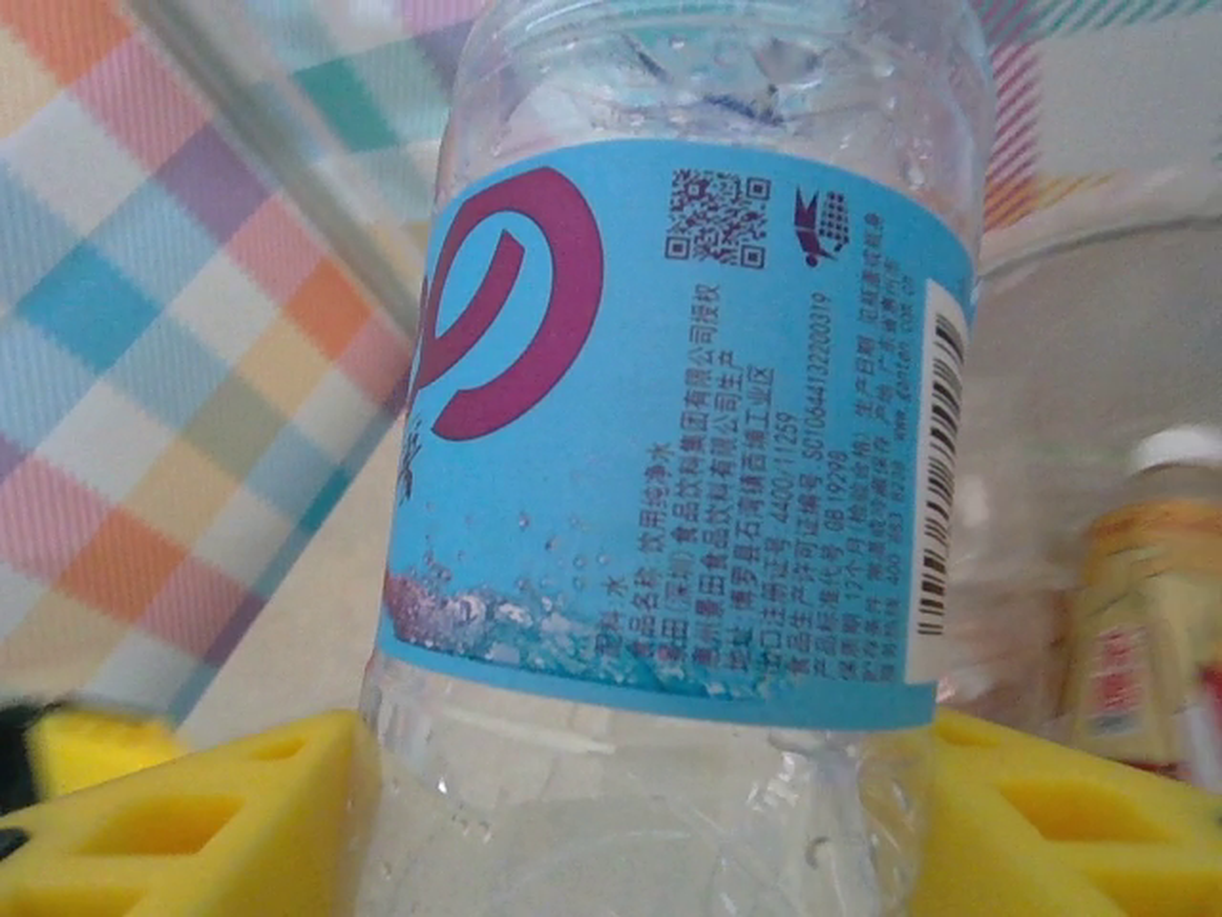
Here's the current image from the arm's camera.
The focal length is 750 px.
(1) Give me the width of the light-blue label, please. I need it in cm.
Solution: Close to 5.6 cm.
(2) Give me the depth of the light-blue label. I need it in cm.
Solution: Close to 6.4 cm.
